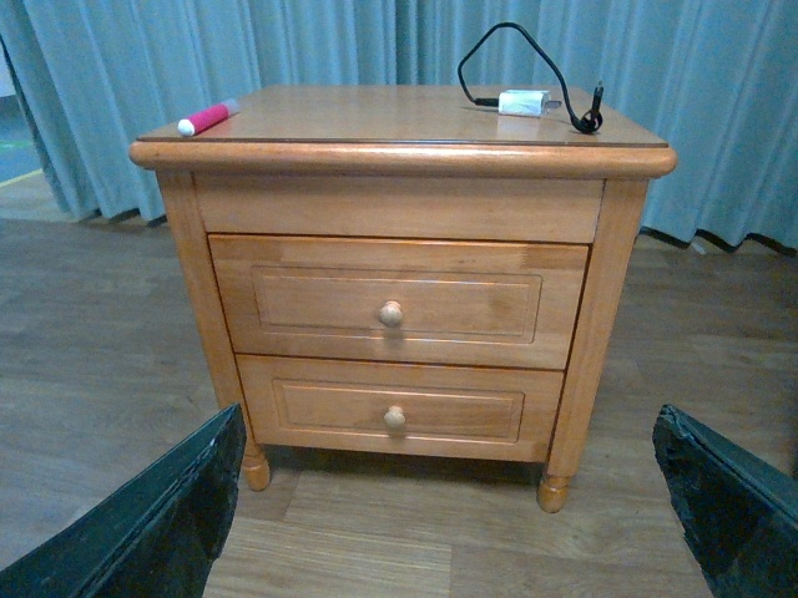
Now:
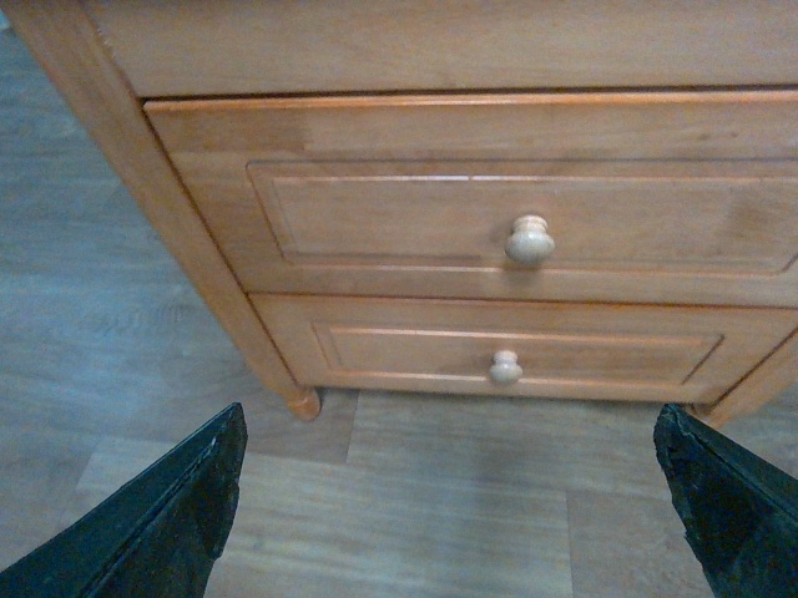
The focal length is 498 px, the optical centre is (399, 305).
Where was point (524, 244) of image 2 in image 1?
[386, 313]
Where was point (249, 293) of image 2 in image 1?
[236, 353]
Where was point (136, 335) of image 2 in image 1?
[132, 428]
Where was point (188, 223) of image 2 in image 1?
[212, 301]
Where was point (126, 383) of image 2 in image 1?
[117, 460]
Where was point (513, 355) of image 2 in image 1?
[399, 409]
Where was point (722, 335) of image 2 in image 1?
[522, 393]
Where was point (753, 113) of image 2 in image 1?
[478, 252]
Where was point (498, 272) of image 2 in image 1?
[381, 339]
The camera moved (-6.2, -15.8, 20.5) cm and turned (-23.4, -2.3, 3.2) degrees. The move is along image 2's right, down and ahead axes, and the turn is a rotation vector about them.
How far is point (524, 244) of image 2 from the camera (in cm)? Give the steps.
Match in image 1: (386, 313)
Lens distortion: small
Without the rotation = (386, 313) rotated by (23.4, 2.3, -3.2) degrees = (400, 99)
Shift in y = 99 − 244 = -145 px
Pixels from centre = 99 − 305 = -206 px
Depth = (focal length × move down − pixels from centre × move ahead) ÷ shift = (498 × (-15.8) − (-206) × 20.5) ÷ (-145) = (-7868.4 − (-4223)) ÷ (-145) = -3645.4 ÷ (-145) = 25.1 cm
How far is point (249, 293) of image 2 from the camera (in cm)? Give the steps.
Match in image 1: (236, 353)
Lens distortion: small
Without the rotation = (236, 353) rotated by (23.4, 2.3, -3.2) degrees = (249, 154)
Shift in y = 154 − 293 = -139 px
Pixels from centre = 154 − 305 = -151 px
Depth = (focal length × move down − pixels from centre × move ahead) ÷ shift = (498 × (-15.8) − (-151) × 20.5) ÷ (-139) = (-7868.4 − (-3095.5)) ÷ (-139) = -4772.9 ÷ (-139) = 34.3 cm
